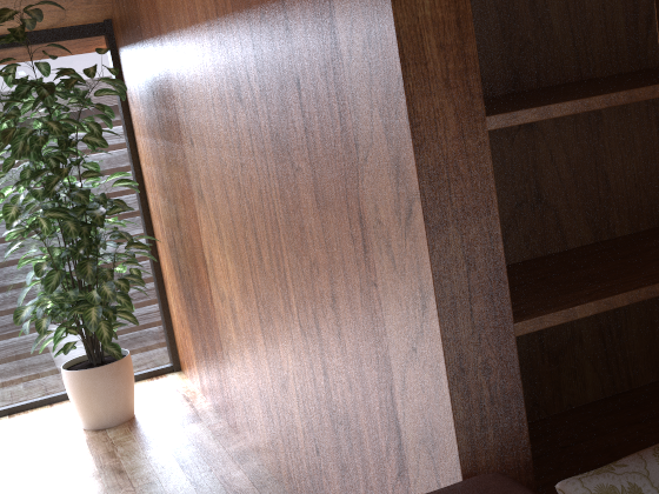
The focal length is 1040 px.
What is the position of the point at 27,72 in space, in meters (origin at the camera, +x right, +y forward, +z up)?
(-1.24, 4.43, 0.72)

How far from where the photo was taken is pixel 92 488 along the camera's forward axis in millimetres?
3576

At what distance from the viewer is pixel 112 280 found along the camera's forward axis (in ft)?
13.0

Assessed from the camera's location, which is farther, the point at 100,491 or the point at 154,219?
the point at 154,219

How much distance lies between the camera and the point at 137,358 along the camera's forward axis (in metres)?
4.73

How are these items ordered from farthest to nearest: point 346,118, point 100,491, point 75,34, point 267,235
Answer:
point 75,34 > point 100,491 > point 267,235 > point 346,118

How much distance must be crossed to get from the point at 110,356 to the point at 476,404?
2672 millimetres

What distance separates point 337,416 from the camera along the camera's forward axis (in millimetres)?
2557

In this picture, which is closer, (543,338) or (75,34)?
(543,338)

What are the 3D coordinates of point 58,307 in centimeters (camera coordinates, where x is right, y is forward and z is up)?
(-105, 417, -23)

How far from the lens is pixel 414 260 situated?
6.11 feet

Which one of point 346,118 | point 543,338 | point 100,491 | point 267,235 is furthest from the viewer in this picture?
point 100,491

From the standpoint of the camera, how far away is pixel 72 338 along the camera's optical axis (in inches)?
182

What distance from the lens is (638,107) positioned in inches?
94.2

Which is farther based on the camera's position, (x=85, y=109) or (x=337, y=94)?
(x=85, y=109)

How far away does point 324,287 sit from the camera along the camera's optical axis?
95.4 inches

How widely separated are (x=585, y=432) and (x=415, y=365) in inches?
21.4

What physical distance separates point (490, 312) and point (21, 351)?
3.16 metres

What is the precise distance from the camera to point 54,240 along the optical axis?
4550 millimetres

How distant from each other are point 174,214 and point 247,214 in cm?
115

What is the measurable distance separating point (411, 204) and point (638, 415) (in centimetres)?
87

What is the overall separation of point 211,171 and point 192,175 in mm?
307

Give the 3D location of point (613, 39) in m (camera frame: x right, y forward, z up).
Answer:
(0.65, 2.35, 0.48)
